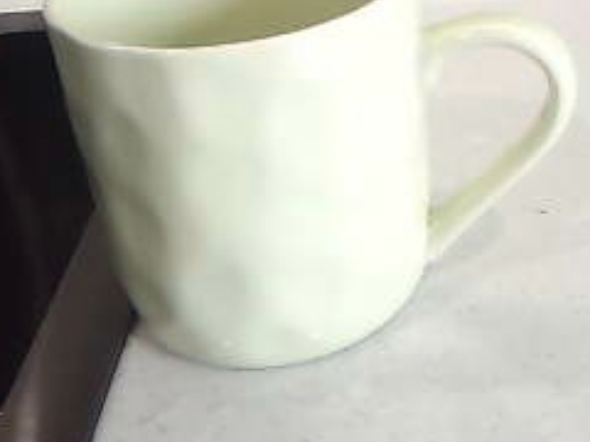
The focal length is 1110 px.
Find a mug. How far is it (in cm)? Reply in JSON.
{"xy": [247, 65], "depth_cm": 25.0}
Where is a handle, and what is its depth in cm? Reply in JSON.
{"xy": [519, 35], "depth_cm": 29.0}
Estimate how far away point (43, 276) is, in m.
0.346
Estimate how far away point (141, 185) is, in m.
0.263
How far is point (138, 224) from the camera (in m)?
0.271
